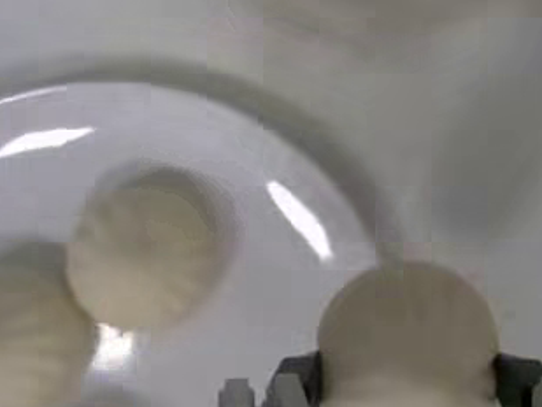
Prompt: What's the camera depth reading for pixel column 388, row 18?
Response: 0.421m

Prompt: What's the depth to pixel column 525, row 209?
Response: 0.427m

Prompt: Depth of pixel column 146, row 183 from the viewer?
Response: 0.391m

